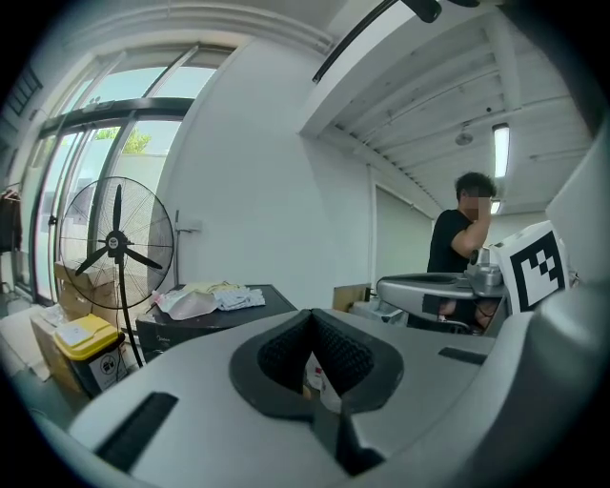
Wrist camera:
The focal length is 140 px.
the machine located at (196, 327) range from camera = 32.8cm
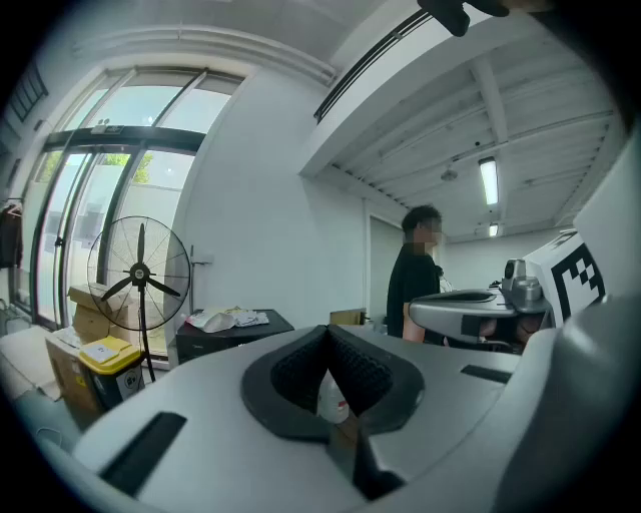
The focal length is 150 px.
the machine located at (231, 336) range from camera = 57.4cm
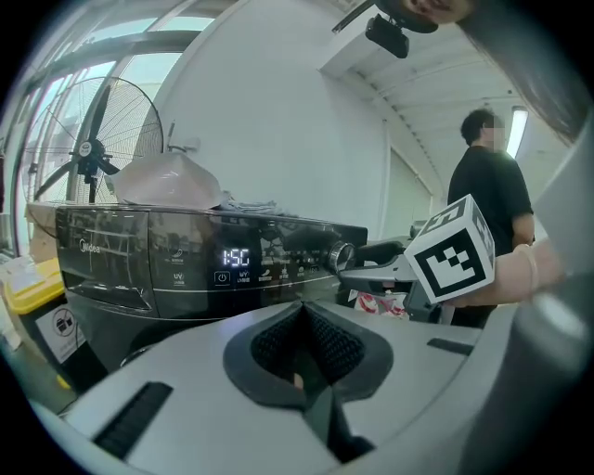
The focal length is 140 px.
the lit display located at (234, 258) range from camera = 15.7cm
